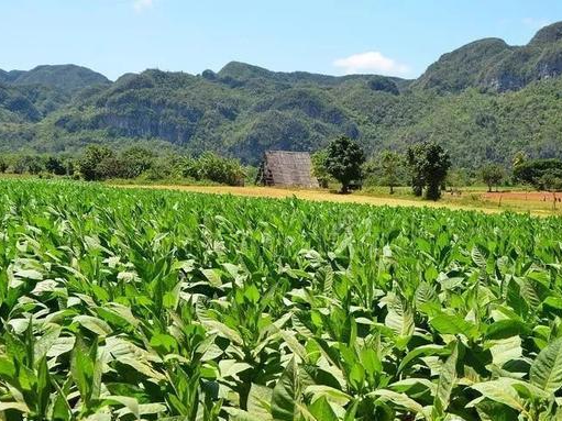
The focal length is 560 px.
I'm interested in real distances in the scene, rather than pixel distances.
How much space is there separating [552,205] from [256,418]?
5965cm

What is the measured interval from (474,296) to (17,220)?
23.9ft

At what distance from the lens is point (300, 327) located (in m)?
2.98

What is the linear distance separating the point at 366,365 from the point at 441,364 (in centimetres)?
40

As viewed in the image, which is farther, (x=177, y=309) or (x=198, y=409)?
(x=177, y=309)

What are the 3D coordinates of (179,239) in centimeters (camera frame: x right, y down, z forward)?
(-109, 31, 609)

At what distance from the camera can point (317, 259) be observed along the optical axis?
5275 mm

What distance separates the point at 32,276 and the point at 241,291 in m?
1.91

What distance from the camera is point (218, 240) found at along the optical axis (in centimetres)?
677

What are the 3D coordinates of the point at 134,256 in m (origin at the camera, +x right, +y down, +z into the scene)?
(-1.21, 0.38, 4.71)

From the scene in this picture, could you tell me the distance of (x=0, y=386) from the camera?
238cm

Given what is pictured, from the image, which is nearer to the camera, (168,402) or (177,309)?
(168,402)

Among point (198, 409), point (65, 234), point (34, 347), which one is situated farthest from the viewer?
point (65, 234)

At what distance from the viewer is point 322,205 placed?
19.9 m

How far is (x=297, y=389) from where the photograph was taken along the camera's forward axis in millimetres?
1885

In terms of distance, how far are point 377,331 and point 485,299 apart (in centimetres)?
104

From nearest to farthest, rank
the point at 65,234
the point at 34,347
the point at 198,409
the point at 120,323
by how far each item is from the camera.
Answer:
the point at 198,409
the point at 34,347
the point at 120,323
the point at 65,234

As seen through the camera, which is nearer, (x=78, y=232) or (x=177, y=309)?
(x=177, y=309)

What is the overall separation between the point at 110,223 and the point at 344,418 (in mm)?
7150

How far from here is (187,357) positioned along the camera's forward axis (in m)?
2.53

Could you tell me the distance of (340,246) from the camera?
5.83m

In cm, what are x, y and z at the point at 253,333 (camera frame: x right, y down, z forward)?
(-14, 61, 281)

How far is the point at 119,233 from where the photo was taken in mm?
6489
